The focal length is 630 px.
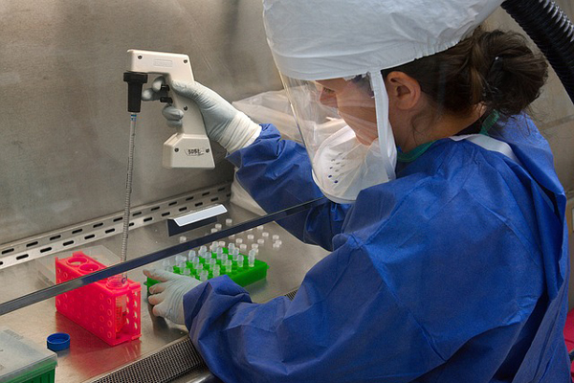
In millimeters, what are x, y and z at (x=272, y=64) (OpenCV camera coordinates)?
(-40, -343, 1708)

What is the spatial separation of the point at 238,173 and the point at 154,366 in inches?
19.2

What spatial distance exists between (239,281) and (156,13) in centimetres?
72

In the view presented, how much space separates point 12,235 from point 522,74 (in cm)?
110

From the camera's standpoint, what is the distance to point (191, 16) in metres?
1.64

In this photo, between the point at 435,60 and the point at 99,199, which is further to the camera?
the point at 99,199

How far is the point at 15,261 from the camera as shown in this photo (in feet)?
4.16

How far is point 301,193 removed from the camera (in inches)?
62.3

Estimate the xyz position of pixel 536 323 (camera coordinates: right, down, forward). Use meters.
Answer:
(0.49, 0.26, 1.25)

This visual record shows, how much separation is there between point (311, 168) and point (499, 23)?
1.82ft

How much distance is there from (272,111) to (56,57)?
55cm

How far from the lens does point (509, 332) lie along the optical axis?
1.15 meters

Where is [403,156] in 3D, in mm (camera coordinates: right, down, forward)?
(241, -72, 1310)

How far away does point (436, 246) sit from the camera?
1117 millimetres

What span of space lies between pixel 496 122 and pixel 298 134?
48cm

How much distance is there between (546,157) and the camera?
1354mm

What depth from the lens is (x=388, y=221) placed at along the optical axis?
3.72 ft

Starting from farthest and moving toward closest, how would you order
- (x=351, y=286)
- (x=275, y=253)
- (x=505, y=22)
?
(x=275, y=253) > (x=505, y=22) > (x=351, y=286)

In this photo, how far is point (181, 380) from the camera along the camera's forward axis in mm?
1350

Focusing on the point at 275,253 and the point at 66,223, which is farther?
the point at 275,253

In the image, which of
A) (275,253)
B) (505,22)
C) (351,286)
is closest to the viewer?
(351,286)

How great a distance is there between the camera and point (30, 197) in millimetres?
1408
